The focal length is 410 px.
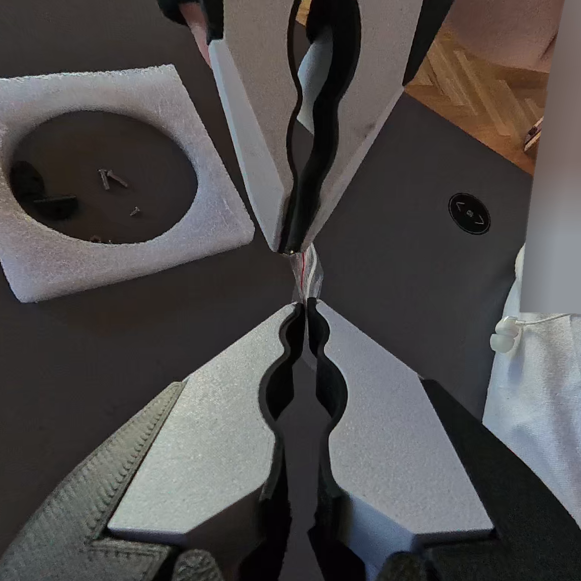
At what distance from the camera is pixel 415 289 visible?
25.4cm

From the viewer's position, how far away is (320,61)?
161mm

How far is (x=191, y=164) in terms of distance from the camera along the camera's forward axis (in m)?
0.251

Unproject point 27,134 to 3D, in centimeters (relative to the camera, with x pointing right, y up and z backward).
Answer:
(-13.6, 7.9, -23.2)

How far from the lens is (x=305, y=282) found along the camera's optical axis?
0.516 ft

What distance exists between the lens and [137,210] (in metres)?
0.228

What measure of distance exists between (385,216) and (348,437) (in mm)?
218

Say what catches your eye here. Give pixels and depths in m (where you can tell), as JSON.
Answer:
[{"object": "small clear plastic bag", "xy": [307, 277]}, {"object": "dark table", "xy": [391, 183], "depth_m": 0.289}]

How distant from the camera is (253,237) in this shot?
23.2 cm

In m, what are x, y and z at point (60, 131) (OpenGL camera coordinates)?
(-0.123, 0.084, -0.239)

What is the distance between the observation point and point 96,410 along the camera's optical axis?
17.9cm

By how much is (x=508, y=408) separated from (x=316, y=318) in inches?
5.71

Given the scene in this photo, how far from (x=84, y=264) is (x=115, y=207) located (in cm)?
4.4

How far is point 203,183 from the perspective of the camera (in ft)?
0.763
